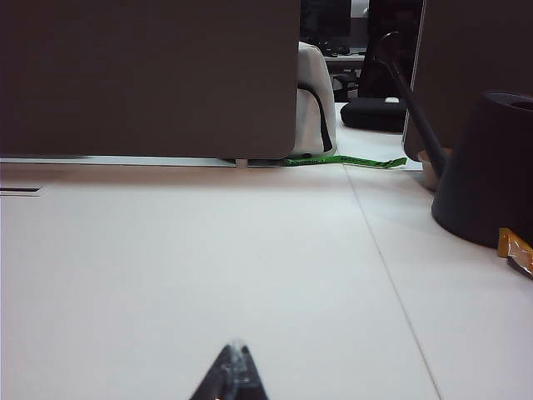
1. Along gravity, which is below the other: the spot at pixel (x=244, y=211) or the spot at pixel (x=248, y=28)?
It's the spot at pixel (x=244, y=211).
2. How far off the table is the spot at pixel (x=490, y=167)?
Its height is 3.9 in.
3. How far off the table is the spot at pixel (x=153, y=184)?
Its height is 0.0 in.
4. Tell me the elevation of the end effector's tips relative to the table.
The tips are 6.8 in up.
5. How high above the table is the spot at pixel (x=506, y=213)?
It's 2.0 in up.
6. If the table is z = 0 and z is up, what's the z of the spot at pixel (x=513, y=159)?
It's 4.5 in up.
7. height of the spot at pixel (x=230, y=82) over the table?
Its height is 6.4 in.
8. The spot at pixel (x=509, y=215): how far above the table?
Its height is 1.9 in.
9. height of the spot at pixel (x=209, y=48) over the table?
It's 8.5 in up.
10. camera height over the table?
It's 9.7 in up.
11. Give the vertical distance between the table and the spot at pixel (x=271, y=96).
It's 5.4 in up.
